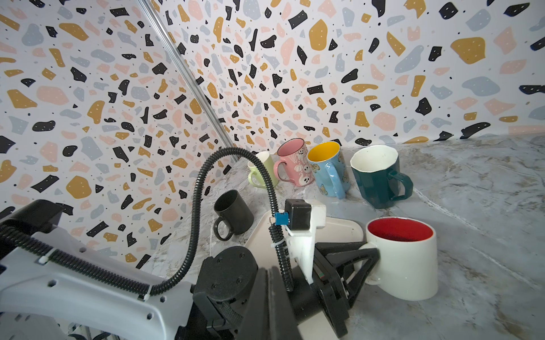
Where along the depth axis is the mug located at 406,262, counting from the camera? 9.6 in.
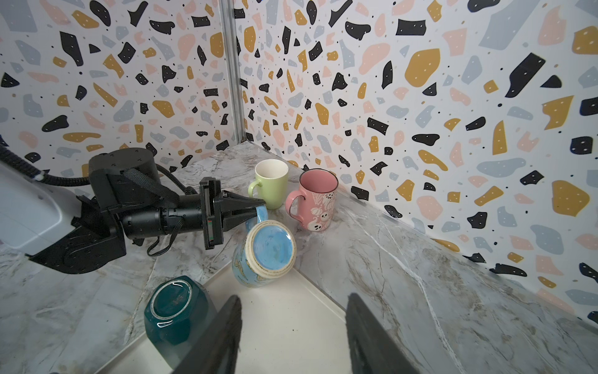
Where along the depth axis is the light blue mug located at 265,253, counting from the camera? 12.1 in.
